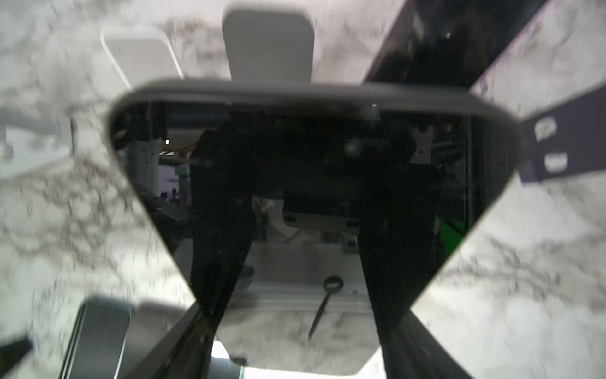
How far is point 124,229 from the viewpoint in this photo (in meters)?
0.280

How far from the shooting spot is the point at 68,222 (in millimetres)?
290

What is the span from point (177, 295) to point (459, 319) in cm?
32.1

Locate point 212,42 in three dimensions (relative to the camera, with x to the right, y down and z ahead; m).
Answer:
(-0.123, -0.196, 0.318)

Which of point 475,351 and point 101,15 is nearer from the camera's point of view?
point 475,351

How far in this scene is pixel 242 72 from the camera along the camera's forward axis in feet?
0.564

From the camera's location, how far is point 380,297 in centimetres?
7.2

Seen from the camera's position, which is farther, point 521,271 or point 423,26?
point 521,271

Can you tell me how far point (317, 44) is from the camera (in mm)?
300

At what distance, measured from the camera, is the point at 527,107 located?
25.8cm

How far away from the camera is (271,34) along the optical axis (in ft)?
0.490

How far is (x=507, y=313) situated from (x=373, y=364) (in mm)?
150

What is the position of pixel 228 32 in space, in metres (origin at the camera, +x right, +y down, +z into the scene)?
(-0.048, -0.101, 0.154)

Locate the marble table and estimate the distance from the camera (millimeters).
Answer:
[49,213], 295 millimeters

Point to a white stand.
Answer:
(35, 150)

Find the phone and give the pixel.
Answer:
(295,157)

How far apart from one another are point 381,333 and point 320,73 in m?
0.288

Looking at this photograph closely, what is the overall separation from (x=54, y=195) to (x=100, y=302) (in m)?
0.163

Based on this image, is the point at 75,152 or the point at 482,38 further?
the point at 75,152

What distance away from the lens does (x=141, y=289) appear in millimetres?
265
